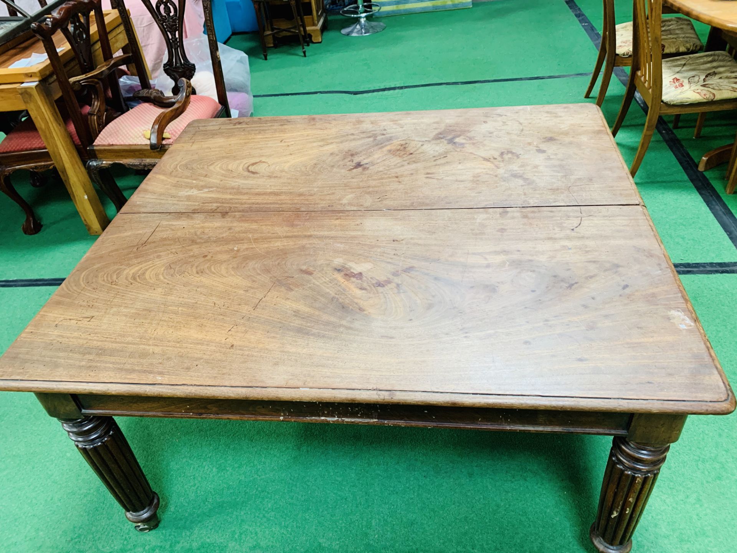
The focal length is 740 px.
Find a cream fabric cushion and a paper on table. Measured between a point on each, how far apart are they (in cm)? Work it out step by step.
Cream fabric cushion: pixel (669, 36), depth ≈ 261.6 cm
Paper on table: pixel (31, 60), depth ≈ 227.5 cm
Difference across the image ≈ 212.0 cm
Depth difference = 261.6 - 227.5 = 34.1 cm
Distance = √(difference across the image² + depth difference²) = √(212.0² + 34.1²) = 214.7 cm
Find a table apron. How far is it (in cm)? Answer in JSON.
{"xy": [360, 412], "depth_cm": 139.6}
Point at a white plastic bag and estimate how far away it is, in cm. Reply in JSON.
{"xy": [208, 79], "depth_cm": 285.1}
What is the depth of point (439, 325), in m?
1.398
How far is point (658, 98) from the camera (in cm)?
225.3
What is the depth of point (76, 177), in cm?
234.6
